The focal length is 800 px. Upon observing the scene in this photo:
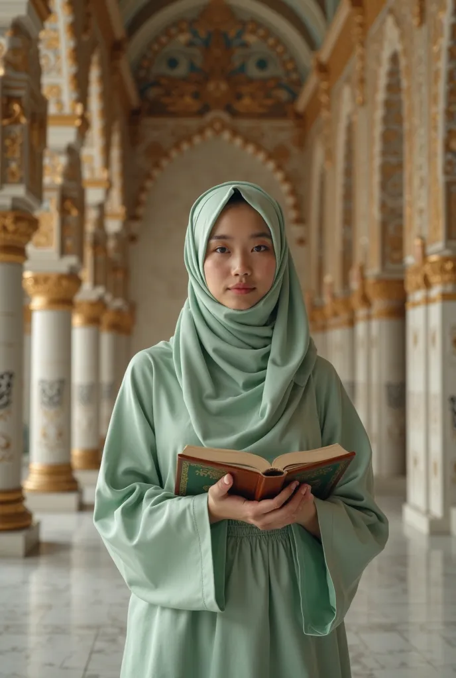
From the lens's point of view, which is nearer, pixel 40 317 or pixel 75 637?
pixel 75 637

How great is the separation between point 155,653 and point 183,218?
13.7 metres

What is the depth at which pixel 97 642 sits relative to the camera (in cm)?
381

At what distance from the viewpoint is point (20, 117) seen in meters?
5.67

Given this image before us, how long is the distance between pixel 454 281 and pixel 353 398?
4.71m

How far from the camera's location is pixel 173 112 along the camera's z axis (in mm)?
14875

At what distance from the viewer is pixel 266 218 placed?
1602 millimetres

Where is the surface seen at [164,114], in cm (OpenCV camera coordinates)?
(-119, -419, 1488)

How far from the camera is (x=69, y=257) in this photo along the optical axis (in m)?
7.91

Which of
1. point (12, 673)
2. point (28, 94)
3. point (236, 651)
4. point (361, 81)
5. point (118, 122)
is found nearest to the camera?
point (236, 651)

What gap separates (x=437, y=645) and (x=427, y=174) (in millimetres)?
4348

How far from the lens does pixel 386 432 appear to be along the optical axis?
958 centimetres

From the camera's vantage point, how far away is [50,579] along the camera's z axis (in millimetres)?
5191

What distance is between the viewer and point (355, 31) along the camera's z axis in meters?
9.84

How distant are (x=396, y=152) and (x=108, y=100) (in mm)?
4284

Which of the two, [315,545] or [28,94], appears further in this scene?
[28,94]

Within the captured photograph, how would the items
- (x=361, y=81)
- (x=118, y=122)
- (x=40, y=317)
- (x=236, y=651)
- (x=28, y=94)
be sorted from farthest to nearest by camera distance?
(x=118, y=122), (x=361, y=81), (x=40, y=317), (x=28, y=94), (x=236, y=651)

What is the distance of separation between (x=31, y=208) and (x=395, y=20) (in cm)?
455

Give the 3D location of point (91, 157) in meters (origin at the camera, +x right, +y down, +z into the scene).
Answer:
(-1.74, -2.30, 10.12)

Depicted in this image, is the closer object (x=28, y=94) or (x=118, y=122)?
(x=28, y=94)

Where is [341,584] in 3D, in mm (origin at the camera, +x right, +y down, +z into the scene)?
(228, 495, 1601)

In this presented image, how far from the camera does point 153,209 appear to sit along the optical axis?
15016mm

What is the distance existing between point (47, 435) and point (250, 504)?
271 inches
